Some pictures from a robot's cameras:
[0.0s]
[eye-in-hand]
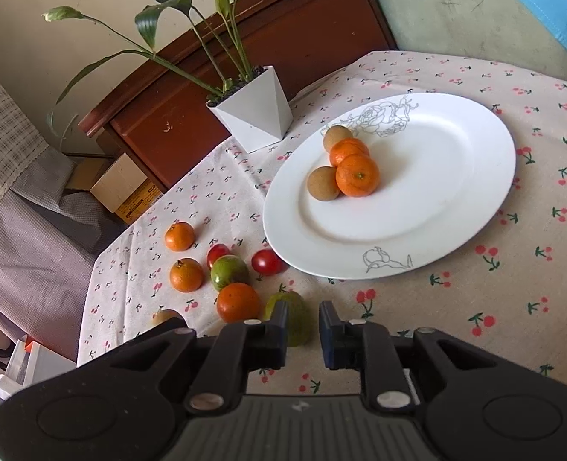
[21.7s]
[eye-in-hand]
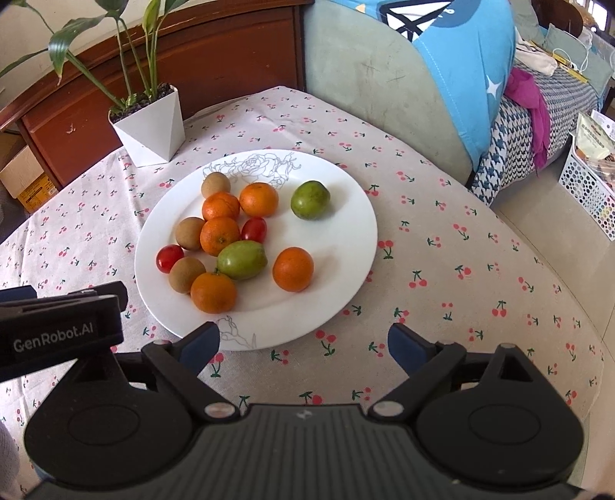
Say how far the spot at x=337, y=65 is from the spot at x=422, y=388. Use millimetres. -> 447
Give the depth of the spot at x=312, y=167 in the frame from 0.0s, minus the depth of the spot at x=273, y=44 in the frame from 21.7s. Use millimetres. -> -71
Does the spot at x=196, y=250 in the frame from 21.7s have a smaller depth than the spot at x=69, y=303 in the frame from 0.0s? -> yes
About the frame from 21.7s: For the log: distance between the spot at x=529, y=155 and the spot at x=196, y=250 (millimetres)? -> 639
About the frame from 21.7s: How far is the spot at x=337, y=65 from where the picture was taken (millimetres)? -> 365
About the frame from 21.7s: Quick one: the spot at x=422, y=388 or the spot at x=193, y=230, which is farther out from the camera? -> spot at x=193, y=230
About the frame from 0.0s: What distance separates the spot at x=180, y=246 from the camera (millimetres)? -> 317
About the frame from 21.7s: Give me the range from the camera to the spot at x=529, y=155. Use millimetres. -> 434
